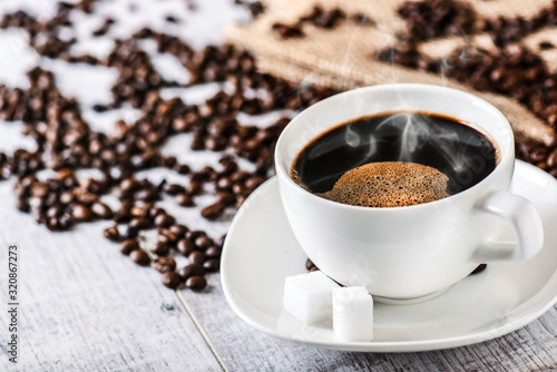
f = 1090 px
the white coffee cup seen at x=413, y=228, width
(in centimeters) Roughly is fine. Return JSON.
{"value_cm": 10}

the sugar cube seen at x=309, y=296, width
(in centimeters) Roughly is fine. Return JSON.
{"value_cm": 2}

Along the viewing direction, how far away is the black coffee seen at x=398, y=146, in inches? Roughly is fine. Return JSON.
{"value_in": 18}

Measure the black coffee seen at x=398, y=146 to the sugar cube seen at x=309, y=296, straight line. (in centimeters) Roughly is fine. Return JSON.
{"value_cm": 8}

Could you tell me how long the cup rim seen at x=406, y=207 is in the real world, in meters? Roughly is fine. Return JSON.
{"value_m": 0.09}

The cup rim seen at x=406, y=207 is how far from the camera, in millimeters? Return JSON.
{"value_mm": 401}

